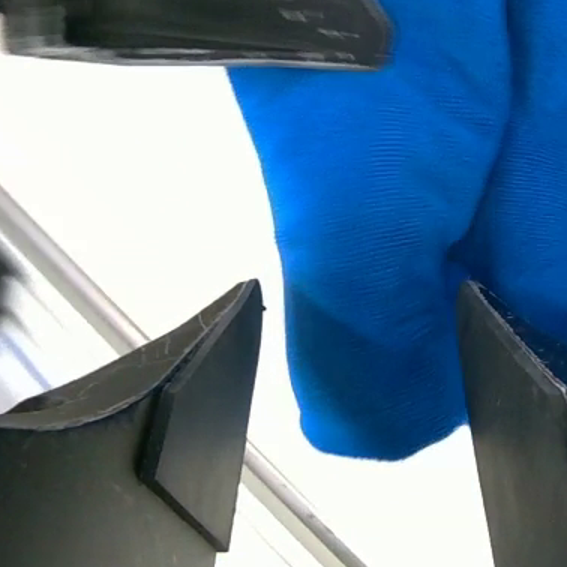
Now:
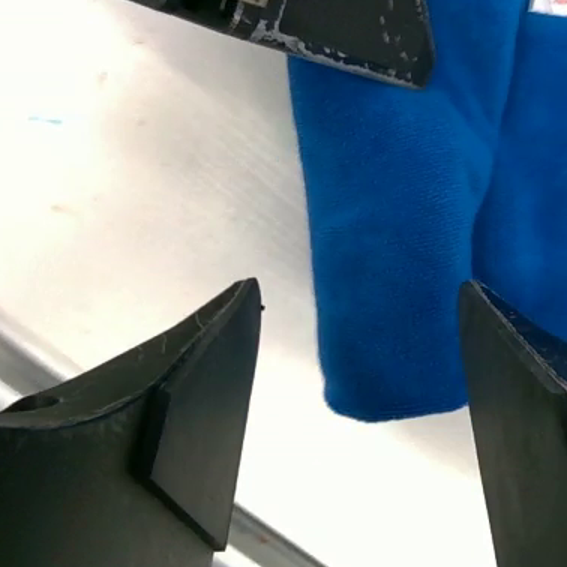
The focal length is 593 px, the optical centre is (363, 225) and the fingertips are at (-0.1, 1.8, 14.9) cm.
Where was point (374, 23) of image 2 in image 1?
[263, 2]
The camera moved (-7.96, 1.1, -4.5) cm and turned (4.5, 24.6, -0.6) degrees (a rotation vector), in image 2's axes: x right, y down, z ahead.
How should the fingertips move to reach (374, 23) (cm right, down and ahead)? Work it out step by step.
In image 1: (263, 2)
Lens distortion: small
Corrected for the turn = (263, 2) rotated by (-4.5, -24.6, 0.6) degrees = (-29, 16)
Parallax in x = -29 - 374 = -403 px
Pixels from centre = -29 - 363 = -392 px
Depth = (focal length · move right - pixels from centre · move ahead) / parallax = (593 · (-7.96) - (-392) · (-4.5)) / (-403) = (-4720.28 - 1764) / (-403) = -6484.28 / (-403) = 16.1 cm
Right of the camera = (x - centre x) · depth / focal length = (374 - 363) · 16.1 / 593 = 0.3 cm
Down from the camera = (y - centre y) · depth / focal length = (23 - 225) · 16.1 / 593 = -5.5 cm
From the fingertips = (right, down, depth) - fingertips = (0.3, -5.5, 16.1) - (-0.1, 1.8, 14.9) = (0.4, -7.3, 1.2) cm
Between the fingers? no
